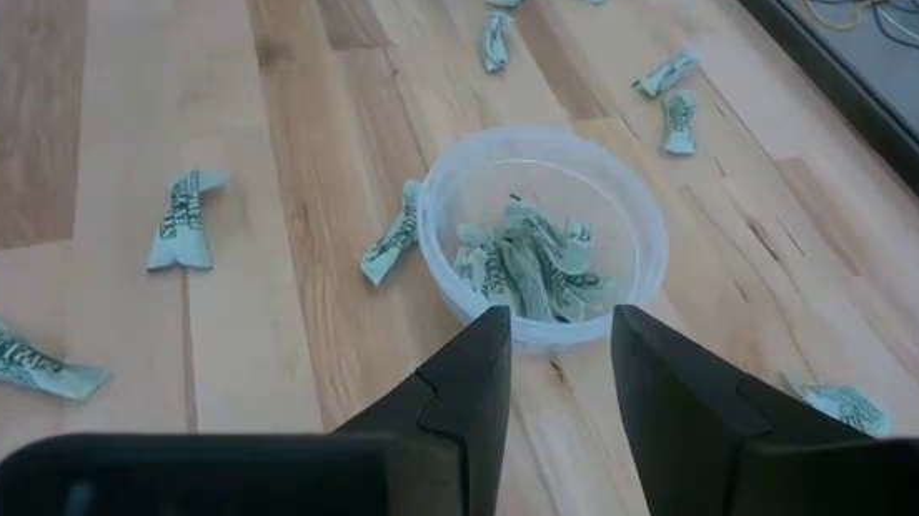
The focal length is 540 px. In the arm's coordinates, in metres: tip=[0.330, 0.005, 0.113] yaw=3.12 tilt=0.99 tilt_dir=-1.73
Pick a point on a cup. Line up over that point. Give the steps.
Cup: at (546, 243)
Where the gripper would land: (472, 465)
Offset right in the image ≈ 0.028 m
Offset up in the image ≈ 0.096 m
Image right, in the arm's axes = (cos(yaw), sin(yaw)) = (cos(3.12), sin(3.12)) = (-1.000, 0.022)
Image up, in the arm's axes = (-sin(yaw), cos(yaw)) = (-0.022, -1.000)
Move = offset right * image right + offset up * image up = 0.028 * (-1.000, 0.022) + 0.096 * (-0.022, -1.000) = (-0.030, -0.095) m
Goal = tip + move = (0.330, 0.005) + (-0.030, -0.095) = (0.300, -0.090) m
Length of the move = sqrt((-0.030)^2 + (-0.095)^2) = 0.100 m
Lined up before the move (within 0.02 m)? 0.100 >= 0.02, so no
